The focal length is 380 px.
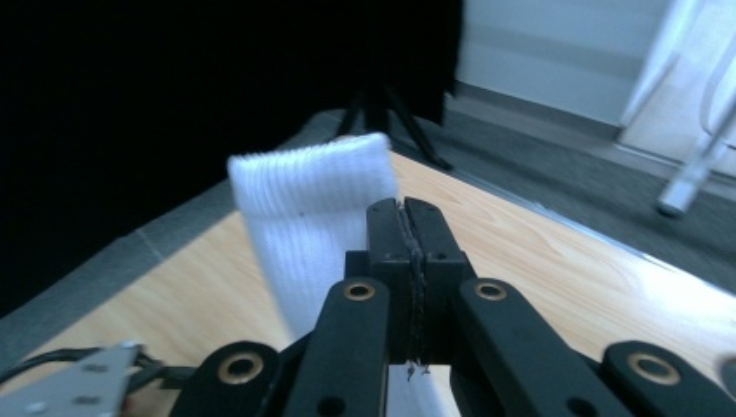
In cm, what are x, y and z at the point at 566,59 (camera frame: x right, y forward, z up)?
(81.9, 154.1, 60.9)

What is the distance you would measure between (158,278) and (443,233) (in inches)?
18.63

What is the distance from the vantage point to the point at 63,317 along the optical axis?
118.0cm

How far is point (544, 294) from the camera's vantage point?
0.388m

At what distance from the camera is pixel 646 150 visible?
61.90 inches

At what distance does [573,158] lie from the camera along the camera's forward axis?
156.2cm

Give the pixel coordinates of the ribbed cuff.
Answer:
(313, 200)

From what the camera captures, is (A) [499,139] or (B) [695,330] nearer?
(B) [695,330]

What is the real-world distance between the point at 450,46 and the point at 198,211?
3.809 ft

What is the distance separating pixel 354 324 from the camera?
0.202 ft

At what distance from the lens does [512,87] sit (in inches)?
68.71

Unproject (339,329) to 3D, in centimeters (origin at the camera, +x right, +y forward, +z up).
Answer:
(-0.4, 6.0, -1.9)

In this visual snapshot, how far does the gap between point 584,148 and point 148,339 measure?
1.720m

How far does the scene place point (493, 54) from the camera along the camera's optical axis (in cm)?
170.2

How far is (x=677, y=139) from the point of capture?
1.503 m

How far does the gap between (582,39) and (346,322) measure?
1.767 meters

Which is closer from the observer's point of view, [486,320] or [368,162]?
[486,320]

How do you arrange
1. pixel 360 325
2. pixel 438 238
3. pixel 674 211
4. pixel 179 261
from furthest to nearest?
pixel 674 211, pixel 179 261, pixel 438 238, pixel 360 325
